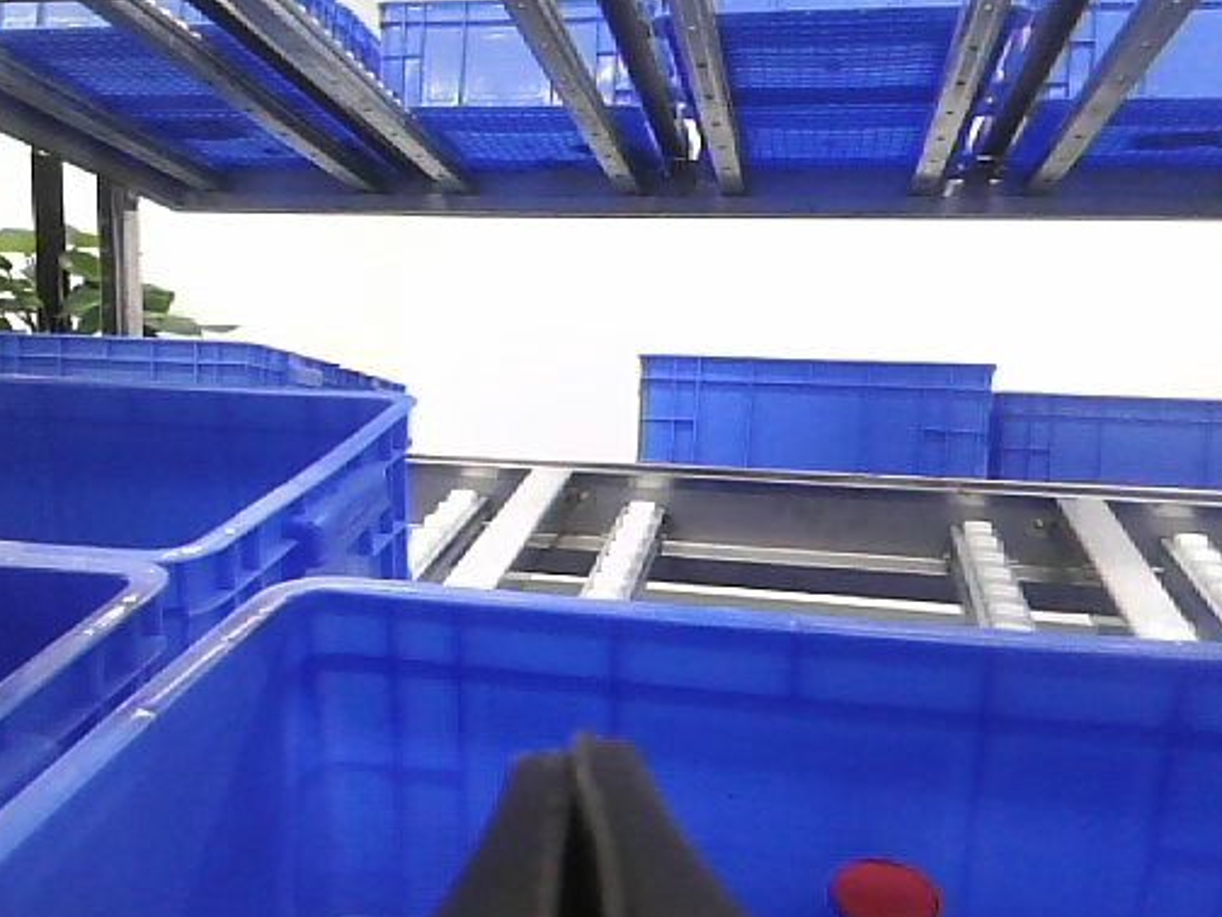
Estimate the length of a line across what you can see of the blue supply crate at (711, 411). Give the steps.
Actual size ≈ 43.8 cm
Edges: (640, 407), (987, 421)
Size in the image = √((987 - 640)² + (421 - 407)²) = 347 px
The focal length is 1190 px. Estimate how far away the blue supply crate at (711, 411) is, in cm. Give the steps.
Distance from the camera = focal length × actual size / size in the image = 1190 × 43.8 / 347 = 150.2 cm
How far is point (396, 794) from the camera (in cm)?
51.2
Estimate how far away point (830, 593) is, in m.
1.109
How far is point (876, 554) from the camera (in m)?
1.126
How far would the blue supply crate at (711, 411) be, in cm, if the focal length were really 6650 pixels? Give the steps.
Distance from the camera = focal length × actual size / size in the image = 6650 × 43.8 / 347 = 839.4 cm
